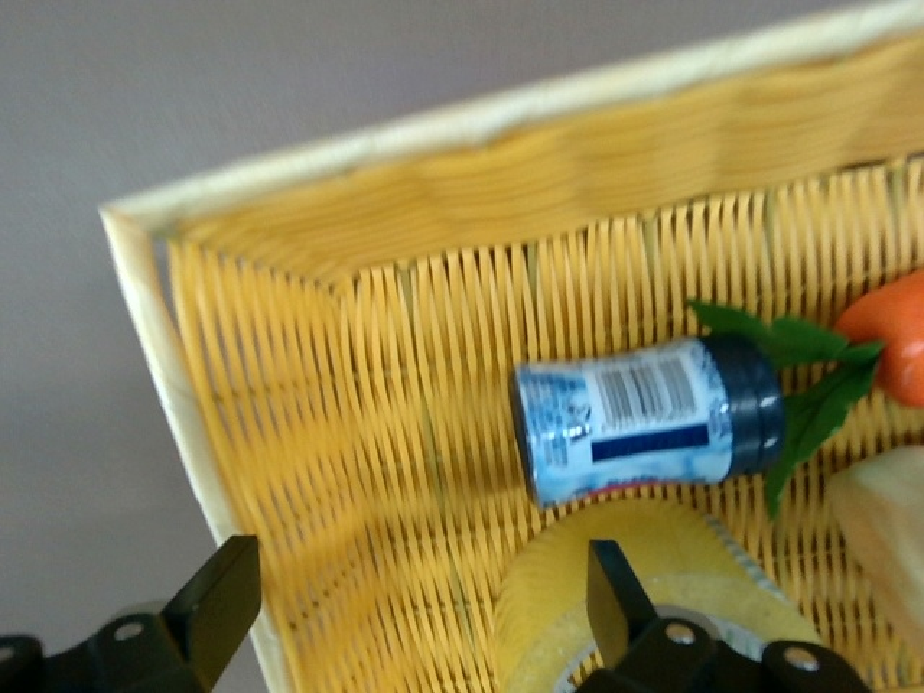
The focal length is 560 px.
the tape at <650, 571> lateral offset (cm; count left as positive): -6.9
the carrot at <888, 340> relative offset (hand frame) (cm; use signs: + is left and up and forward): [-14.3, 6.1, 1.5]
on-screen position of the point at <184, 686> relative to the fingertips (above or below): below
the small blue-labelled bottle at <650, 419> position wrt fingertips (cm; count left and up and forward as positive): [-6.5, 3.9, 0.3]
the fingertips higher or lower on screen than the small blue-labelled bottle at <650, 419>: lower
